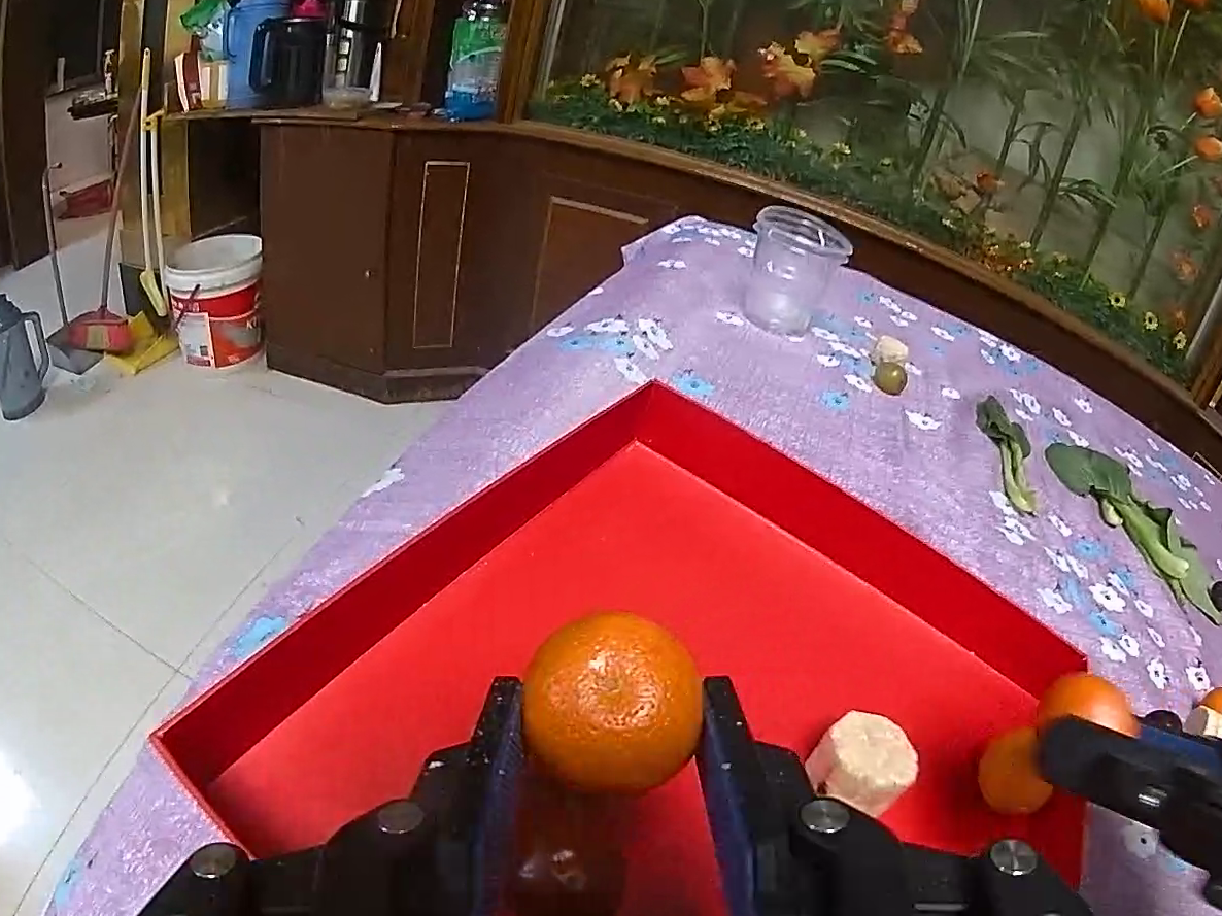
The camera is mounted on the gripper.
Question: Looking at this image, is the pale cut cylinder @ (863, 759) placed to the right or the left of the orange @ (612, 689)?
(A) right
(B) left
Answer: (A) right

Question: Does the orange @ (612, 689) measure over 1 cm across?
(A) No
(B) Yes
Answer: (B) Yes

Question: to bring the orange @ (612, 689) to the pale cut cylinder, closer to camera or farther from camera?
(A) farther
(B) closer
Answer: (A) farther

